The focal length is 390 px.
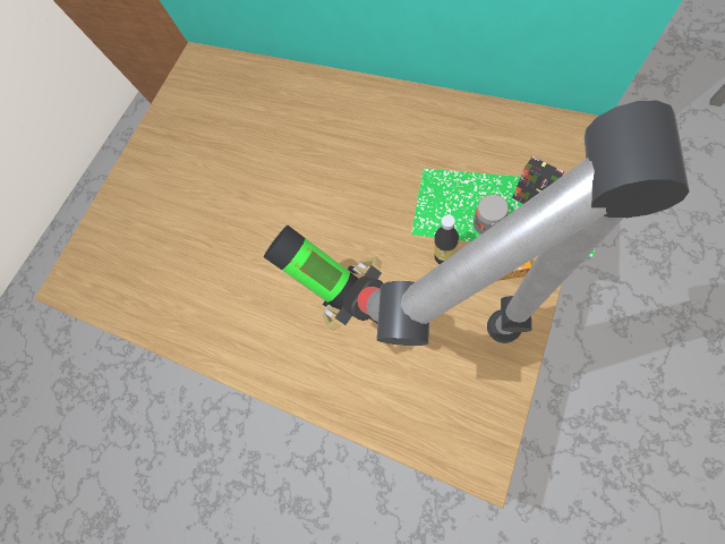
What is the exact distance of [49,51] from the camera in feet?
6.710

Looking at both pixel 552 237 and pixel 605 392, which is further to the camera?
pixel 605 392

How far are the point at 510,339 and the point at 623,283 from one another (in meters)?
1.058

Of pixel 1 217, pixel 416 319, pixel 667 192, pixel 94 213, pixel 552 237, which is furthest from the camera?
pixel 1 217

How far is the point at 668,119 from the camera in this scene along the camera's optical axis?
29.9 centimetres

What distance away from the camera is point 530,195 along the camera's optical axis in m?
1.067

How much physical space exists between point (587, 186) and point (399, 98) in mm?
1114

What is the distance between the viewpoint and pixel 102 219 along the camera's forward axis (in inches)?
53.54

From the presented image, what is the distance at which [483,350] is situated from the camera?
3.348ft

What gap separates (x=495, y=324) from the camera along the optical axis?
39.37 inches

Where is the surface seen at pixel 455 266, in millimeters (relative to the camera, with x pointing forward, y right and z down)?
(411, 98, -5)

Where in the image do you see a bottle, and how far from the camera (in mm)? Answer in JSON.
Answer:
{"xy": [310, 266], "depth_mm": 725}

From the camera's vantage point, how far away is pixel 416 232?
3.778ft

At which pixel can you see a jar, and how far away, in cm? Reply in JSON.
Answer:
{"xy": [489, 212], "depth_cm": 102.5}

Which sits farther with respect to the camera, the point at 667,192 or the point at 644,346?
the point at 644,346

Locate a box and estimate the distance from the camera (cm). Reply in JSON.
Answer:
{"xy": [535, 179], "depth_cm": 99.8}

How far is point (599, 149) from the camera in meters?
0.315

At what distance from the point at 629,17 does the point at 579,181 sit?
0.874m

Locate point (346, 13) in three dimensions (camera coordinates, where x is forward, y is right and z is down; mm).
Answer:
(1168, -49, -770)

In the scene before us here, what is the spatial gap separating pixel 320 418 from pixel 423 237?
0.577 m
